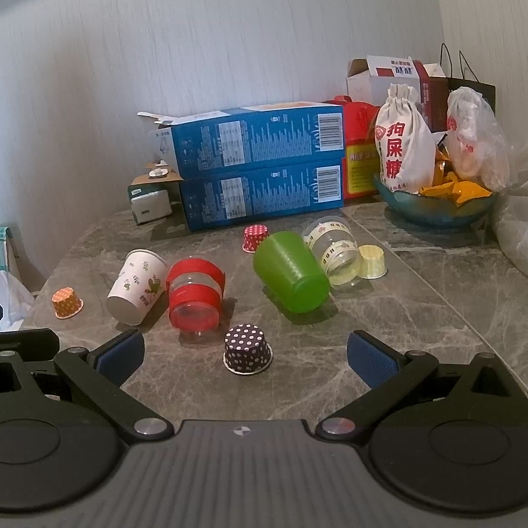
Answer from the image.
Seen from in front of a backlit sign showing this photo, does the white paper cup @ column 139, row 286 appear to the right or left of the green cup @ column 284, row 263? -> left
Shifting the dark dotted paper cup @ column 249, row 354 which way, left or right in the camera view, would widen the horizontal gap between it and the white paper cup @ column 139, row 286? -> right
